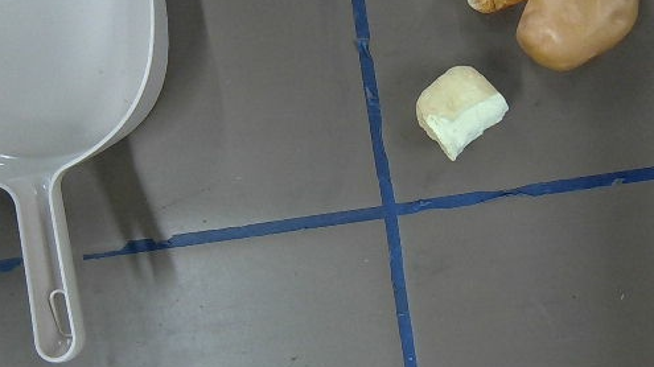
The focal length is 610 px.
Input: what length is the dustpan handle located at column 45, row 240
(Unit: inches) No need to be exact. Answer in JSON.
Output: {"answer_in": 5}
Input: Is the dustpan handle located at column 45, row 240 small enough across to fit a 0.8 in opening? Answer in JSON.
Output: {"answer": false}
